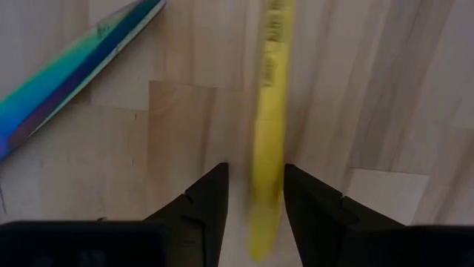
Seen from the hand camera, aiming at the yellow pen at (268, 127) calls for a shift up.
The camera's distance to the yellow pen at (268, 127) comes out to 4 inches.
